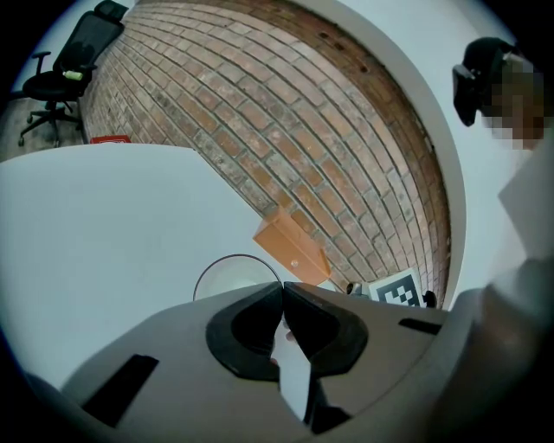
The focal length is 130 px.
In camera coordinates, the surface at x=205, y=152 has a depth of 37.3 cm.
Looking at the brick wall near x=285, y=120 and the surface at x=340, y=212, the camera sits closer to the brick wall near x=285, y=120.
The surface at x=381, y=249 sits 45.7 cm from the camera.
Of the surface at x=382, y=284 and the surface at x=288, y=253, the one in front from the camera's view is the surface at x=382, y=284.
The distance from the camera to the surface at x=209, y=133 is 35.0 cm.
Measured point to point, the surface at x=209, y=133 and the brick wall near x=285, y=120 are 24.3 cm apart.
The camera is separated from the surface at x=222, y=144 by 36.3 cm.
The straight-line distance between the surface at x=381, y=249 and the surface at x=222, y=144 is 71.1 cm.
